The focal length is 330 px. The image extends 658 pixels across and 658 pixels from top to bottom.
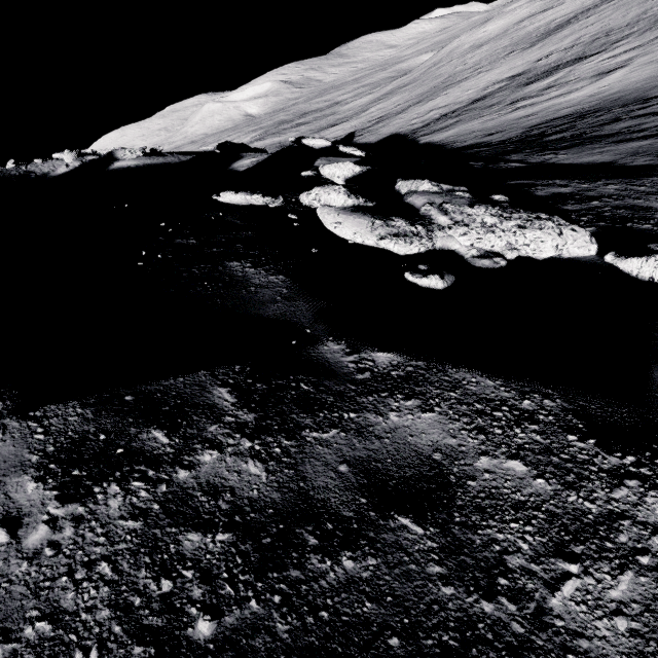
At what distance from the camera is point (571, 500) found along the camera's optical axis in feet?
5.35

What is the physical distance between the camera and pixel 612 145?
10602mm

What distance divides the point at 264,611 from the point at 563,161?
44.6 ft

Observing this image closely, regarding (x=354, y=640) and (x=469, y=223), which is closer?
(x=354, y=640)

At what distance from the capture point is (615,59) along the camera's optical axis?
2031cm

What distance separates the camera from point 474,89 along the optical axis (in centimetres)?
3167

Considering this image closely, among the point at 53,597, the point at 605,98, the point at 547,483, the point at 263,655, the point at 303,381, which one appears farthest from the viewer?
the point at 605,98

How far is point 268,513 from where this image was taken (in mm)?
1555

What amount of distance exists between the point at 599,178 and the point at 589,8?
4697 cm

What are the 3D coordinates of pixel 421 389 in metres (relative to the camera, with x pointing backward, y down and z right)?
(-2.21, 0.40, 0.62)

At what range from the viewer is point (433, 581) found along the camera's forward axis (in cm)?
137

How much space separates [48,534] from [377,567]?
56.7 inches

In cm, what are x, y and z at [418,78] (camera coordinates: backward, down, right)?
(-5609, -4268, 1534)

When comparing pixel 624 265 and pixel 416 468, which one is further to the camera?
pixel 624 265

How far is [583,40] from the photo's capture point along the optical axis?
2675cm

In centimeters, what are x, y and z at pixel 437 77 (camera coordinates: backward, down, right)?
(-4800, -3667, 1582)

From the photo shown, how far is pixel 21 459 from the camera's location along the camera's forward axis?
5.60ft

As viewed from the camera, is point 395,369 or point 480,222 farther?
point 480,222

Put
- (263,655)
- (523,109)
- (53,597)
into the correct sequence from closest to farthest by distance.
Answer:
(263,655) < (53,597) < (523,109)

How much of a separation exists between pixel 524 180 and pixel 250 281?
23.9 ft

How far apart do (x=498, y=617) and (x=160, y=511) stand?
4.91 feet

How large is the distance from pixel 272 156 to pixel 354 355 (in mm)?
15412

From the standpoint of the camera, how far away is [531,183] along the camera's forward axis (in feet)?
23.8
